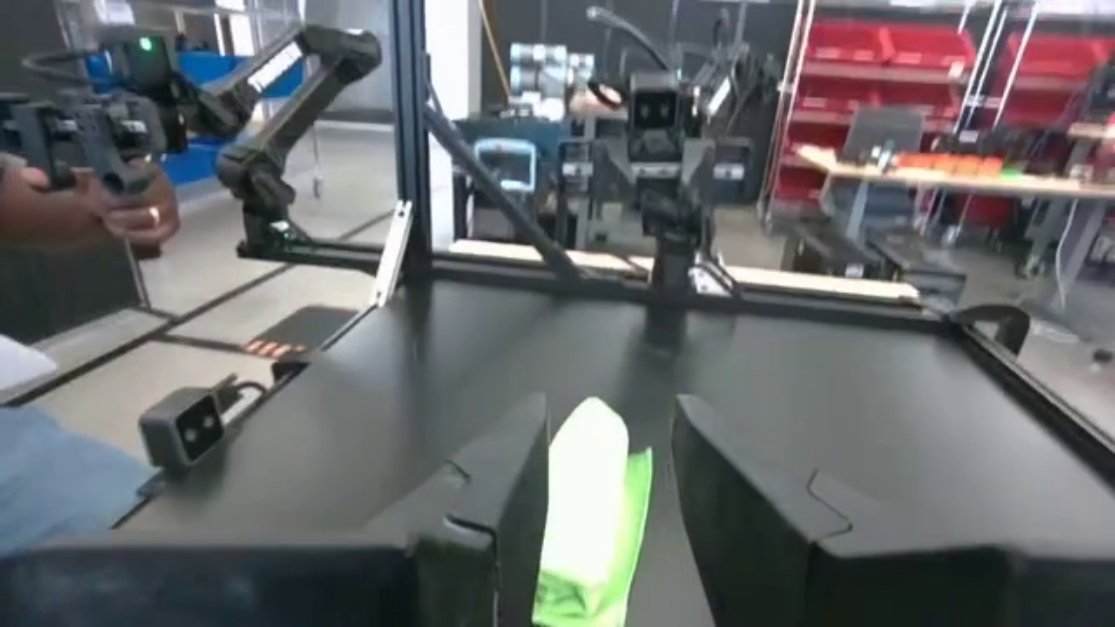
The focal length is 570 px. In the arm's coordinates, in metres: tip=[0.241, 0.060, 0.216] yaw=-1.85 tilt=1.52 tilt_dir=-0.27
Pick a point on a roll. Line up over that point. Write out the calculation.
Roll: pixel (586, 505)
Where the gripper would land: below the picture
Error right in the picture ~ 0.008 m
Error up in the picture ~ 0.179 m
Picture right, in the arm's axes = (cos(yaw), sin(yaw)) = (cos(-1.85), sin(-1.85)) = (-0.276, -0.961)
Picture up, in the arm's axes = (-sin(yaw), cos(yaw)) = (0.961, -0.276)
Move = error right * picture right + error up * picture up = 0.008 * (-0.276, -0.961) + 0.179 * (0.961, -0.276) = (0.170, -0.057) m
Target = tip + move = (0.241, 0.060) + (0.170, -0.057) = (0.411, 0.003) m
Distance to move = sqrt(0.170**2 + (-0.057)**2) = 0.179 m
Already lined up (within 0.02 m)? 0.179 >= 0.02, so no
